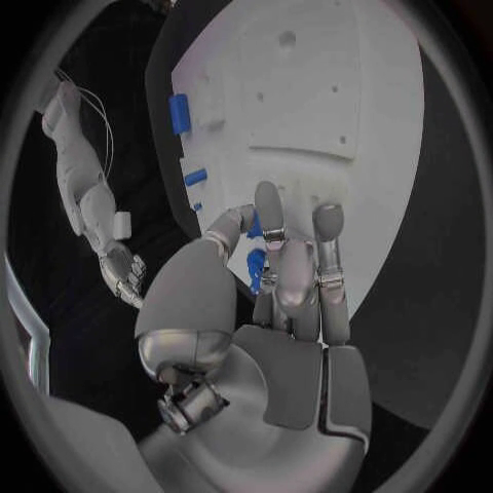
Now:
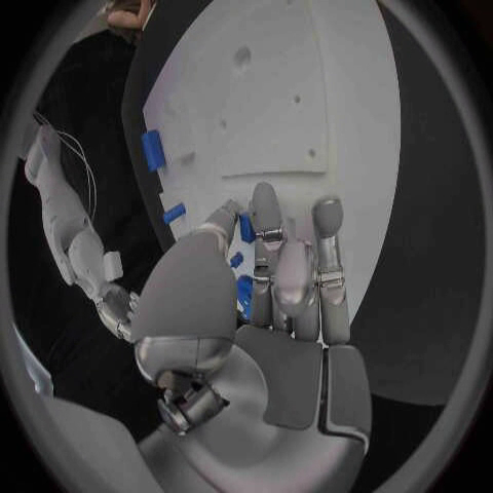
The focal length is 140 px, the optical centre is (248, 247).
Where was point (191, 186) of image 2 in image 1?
[216, 153]
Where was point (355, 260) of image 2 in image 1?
[369, 249]
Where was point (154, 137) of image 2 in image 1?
[182, 101]
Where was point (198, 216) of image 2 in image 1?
[219, 183]
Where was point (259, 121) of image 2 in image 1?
[296, 101]
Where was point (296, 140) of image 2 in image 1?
[329, 125]
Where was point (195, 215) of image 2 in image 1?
[216, 183]
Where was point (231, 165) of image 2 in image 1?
[263, 137]
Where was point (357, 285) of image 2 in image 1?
[368, 274]
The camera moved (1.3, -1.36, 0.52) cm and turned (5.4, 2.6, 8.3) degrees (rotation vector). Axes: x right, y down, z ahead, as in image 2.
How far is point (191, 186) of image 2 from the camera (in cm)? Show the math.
Match in image 1: (216, 153)
Lens distortion: too large to triangulate
Depth by eye ≈ 19.4 cm
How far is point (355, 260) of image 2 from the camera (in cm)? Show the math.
Match in image 1: (369, 249)
Lens distortion: too large to triangulate
Depth by eye ≈ 9.8 cm
